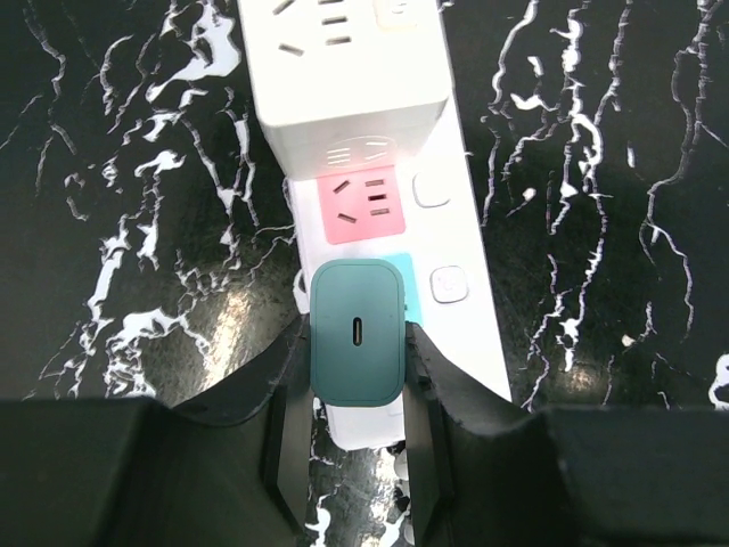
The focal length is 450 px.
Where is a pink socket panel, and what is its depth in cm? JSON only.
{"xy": [362, 207], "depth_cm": 18.6}
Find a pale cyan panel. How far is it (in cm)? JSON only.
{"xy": [414, 298], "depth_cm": 17.9}
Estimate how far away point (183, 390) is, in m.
0.207
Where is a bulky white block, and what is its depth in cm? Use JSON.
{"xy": [342, 68], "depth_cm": 13.0}
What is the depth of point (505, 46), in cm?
22.9
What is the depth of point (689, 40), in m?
0.237
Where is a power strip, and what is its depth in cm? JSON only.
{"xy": [463, 342], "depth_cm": 19.1}
